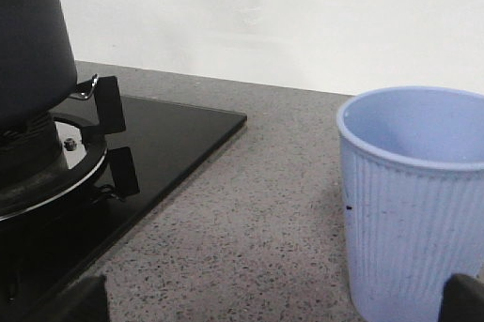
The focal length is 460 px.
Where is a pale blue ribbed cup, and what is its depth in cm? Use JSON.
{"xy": [442, 175], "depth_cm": 17.3}
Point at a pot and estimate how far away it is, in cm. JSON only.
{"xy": [26, 64], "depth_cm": 30.2}
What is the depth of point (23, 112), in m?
0.31
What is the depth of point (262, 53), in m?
0.54
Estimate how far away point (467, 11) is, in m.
0.44
